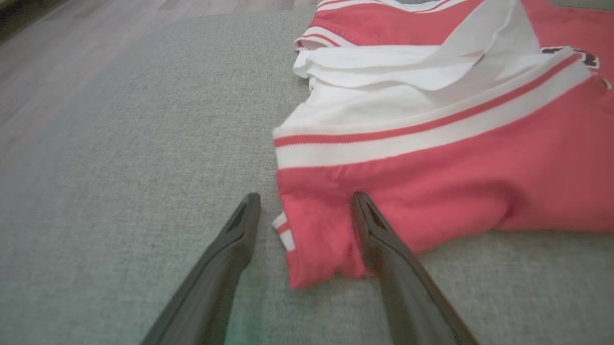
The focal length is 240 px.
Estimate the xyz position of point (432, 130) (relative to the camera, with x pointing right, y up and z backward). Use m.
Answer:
(0.056, 0.023, -0.103)

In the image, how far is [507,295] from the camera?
79 mm

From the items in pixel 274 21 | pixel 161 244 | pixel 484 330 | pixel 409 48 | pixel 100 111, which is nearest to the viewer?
pixel 484 330

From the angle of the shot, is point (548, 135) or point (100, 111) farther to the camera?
point (100, 111)

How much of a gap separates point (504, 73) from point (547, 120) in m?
0.028

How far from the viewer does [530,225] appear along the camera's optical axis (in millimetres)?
85

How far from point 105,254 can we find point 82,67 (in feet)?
4.046

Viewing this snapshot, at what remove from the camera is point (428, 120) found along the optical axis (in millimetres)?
105

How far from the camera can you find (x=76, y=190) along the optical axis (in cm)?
12.1

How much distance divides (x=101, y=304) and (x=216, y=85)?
13.7cm

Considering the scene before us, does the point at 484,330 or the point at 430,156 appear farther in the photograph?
the point at 430,156

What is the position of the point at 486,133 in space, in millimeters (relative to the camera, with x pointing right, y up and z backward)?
(79, 21, -100)

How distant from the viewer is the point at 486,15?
0.339ft

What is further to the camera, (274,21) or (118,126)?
(274,21)

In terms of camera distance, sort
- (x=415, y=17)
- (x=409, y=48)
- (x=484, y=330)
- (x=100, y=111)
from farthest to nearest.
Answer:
(x=415, y=17), (x=100, y=111), (x=409, y=48), (x=484, y=330)

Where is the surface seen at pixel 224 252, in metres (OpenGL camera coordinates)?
(-0.026, -0.022, -0.073)

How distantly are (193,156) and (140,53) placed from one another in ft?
0.552

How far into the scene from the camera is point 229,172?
0.380ft

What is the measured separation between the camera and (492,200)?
0.089 metres

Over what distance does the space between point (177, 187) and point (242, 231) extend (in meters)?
0.055

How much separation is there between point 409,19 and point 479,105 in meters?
0.127

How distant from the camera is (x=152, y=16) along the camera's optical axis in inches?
44.50

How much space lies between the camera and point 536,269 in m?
0.082
